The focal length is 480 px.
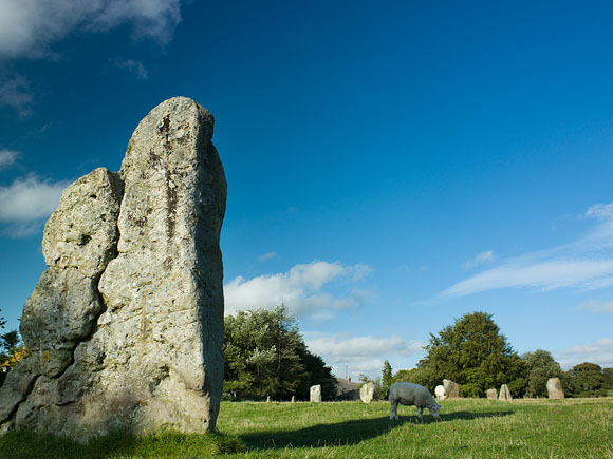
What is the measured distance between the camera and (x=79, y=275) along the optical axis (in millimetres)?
11345

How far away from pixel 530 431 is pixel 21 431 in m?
13.5

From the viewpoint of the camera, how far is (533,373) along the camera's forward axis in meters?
62.9

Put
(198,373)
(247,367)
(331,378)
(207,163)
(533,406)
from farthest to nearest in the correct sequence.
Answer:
(331,378)
(247,367)
(533,406)
(207,163)
(198,373)

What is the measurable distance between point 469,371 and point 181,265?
50143mm

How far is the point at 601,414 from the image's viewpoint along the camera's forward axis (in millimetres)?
18528

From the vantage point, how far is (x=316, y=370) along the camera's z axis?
54949 millimetres

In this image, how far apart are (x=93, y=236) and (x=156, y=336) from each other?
3137mm

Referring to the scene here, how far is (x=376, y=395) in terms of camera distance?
74434 millimetres

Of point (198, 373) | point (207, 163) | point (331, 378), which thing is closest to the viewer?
point (198, 373)

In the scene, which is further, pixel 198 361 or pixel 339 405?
pixel 339 405

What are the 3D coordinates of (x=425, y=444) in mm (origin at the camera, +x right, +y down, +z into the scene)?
(2898, 5292, 11751)

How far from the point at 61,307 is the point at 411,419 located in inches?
511

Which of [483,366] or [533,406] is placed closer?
[533,406]

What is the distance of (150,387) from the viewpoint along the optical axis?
33.8 ft

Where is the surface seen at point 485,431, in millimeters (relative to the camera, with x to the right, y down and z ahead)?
(5138, 5827, 13937)

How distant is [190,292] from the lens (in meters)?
10.4

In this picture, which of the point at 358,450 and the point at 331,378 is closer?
the point at 358,450

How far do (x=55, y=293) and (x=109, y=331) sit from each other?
1.82 m

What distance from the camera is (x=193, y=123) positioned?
11873mm

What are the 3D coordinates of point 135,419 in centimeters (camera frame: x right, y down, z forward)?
(-375, 418, 1015)

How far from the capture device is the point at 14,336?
48.1 m

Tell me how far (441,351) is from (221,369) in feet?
164
